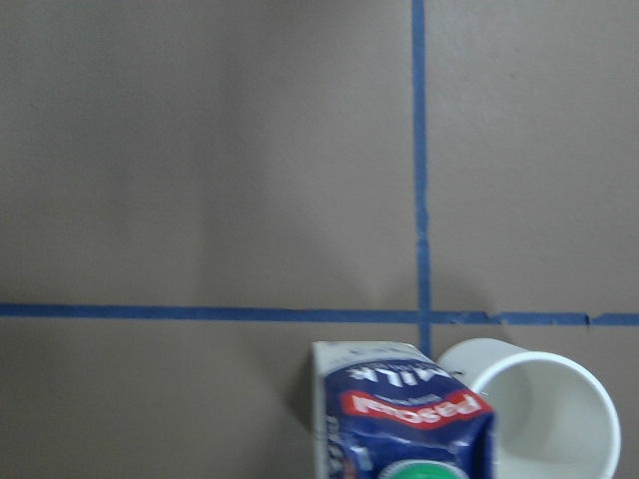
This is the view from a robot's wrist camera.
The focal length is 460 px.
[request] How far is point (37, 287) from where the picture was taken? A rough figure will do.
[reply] 34 centimetres
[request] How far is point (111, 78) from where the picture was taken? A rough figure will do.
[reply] 35 centimetres
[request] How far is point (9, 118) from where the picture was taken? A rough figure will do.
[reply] 34 centimetres
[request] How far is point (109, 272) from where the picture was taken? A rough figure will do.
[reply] 34 centimetres
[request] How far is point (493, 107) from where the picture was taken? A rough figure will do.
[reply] 36 centimetres
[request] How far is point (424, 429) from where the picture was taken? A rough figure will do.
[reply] 21 centimetres
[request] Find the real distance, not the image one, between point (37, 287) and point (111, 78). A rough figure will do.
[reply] 16 centimetres
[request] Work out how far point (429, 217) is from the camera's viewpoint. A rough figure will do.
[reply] 35 centimetres
